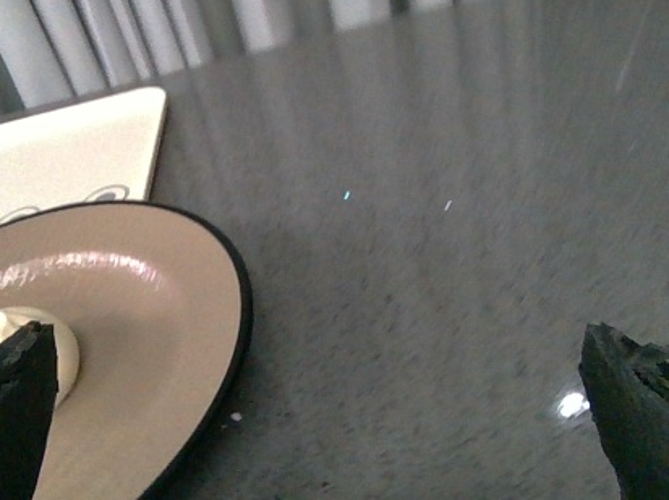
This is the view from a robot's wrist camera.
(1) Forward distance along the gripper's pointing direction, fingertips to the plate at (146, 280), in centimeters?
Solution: 18.8 centimeters
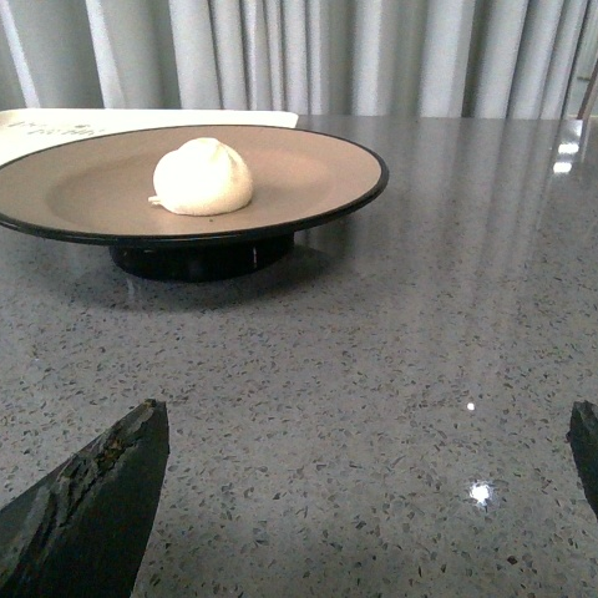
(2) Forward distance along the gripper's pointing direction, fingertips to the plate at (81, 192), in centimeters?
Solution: 21.3 centimeters
